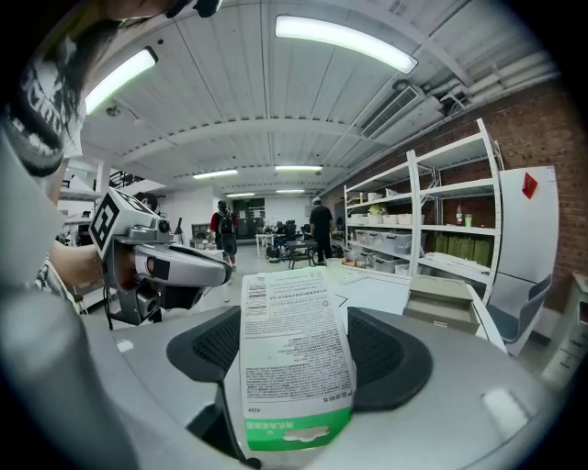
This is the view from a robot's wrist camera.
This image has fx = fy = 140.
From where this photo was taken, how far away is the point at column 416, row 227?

4.7 feet.

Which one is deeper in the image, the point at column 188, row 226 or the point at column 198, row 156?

The point at column 188, row 226.

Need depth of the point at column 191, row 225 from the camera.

15.3 feet.

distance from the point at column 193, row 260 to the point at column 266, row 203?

17.2 feet.

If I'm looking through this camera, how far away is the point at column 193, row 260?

0.4 feet.

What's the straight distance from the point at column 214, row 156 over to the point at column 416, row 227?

14.2 feet.

